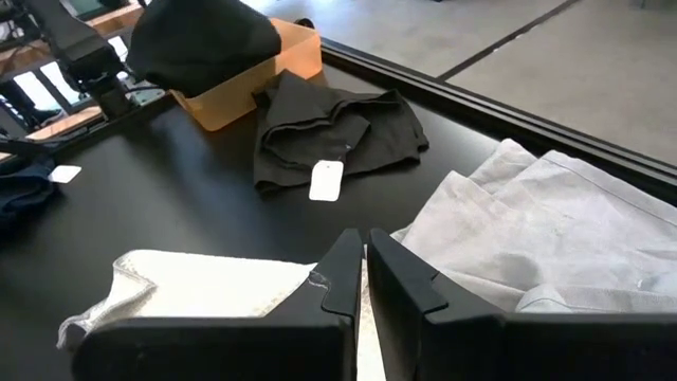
From the camera, how far is pixel 629,196?
around 297 millimetres

From the camera, how far is pixel 358,35?
around 2951 millimetres

From the camera, how far is pixel 376,357?
around 253 millimetres

From the camera, how far is pixel 604,90?
around 1784 millimetres

From the camera, how far is pixel 125,216?
around 447 millimetres

